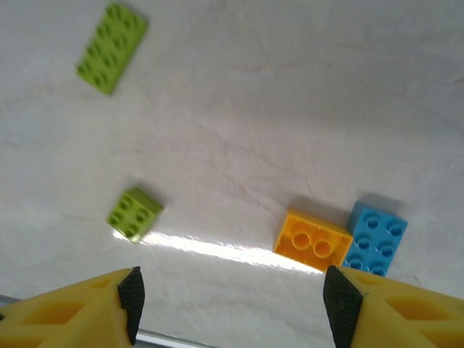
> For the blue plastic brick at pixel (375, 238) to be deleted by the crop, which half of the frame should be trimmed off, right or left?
right
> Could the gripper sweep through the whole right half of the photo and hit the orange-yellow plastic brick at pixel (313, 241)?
yes
